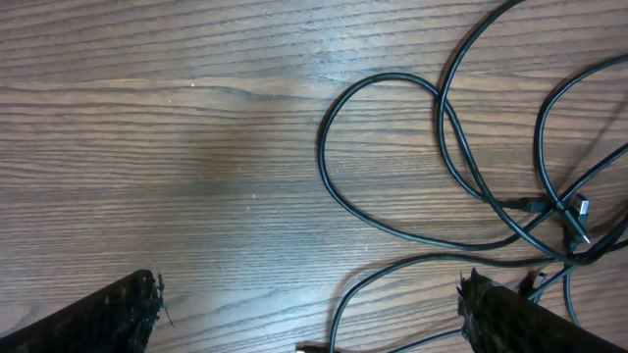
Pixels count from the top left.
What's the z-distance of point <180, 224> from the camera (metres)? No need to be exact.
approximately 0.24 metres
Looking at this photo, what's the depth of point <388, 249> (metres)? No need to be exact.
approximately 0.26 metres
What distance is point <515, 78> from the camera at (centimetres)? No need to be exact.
approximately 23 centimetres
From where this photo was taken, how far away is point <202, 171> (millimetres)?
approximately 230 millimetres
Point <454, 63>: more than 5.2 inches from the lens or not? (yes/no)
yes
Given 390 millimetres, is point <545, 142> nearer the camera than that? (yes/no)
yes
